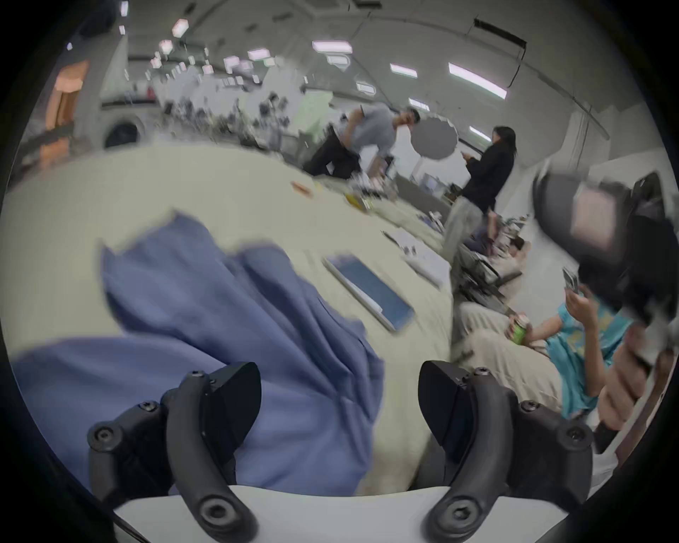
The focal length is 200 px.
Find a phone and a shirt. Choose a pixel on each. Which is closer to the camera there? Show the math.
Phone: pixel (380, 300), depth: about 29.2 cm
Shirt: pixel (376, 129), depth: about 159.9 cm
Comparison: 29.2 < 159.9
Answer: phone
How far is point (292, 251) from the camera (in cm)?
31.0
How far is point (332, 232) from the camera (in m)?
0.43
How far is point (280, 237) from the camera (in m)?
0.33
